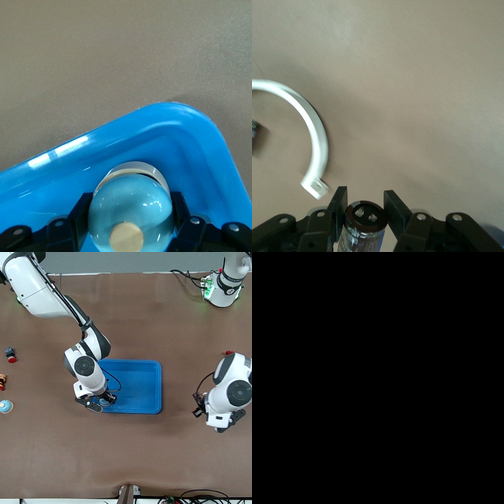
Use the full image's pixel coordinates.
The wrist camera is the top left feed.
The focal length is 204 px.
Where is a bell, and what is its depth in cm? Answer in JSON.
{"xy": [132, 207], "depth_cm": 11.9}
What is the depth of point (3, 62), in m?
0.17
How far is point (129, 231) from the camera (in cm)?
11.3
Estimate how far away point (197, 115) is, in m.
0.12
